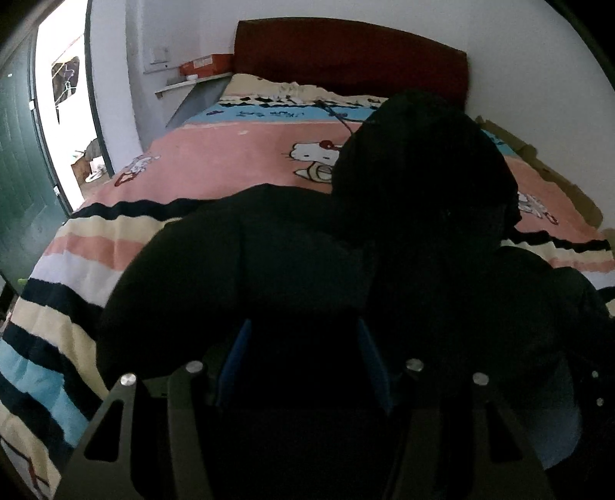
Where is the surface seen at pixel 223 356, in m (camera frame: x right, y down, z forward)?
(-0.032, 0.038, 0.083)

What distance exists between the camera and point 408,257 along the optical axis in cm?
17.0

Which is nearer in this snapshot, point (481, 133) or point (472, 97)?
point (481, 133)

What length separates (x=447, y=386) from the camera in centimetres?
6.5

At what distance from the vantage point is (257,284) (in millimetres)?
118

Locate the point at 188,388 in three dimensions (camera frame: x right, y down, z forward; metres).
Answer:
(-0.037, 0.042, 0.061)

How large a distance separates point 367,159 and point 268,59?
1270 mm

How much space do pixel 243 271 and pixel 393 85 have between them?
4.747 ft

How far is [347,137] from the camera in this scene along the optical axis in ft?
1.786

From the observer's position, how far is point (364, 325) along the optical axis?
104 mm

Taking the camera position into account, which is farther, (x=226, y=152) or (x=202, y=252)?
(x=226, y=152)

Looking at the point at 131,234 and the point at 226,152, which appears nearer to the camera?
the point at 131,234

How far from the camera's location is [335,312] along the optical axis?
0.395ft

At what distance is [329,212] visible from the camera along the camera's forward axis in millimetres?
179

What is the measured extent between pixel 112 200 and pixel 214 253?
13.43 inches

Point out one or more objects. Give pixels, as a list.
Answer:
- bulky black hooded garment [292, 269]

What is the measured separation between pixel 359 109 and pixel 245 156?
69.8 cm

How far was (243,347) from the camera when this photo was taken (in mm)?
101
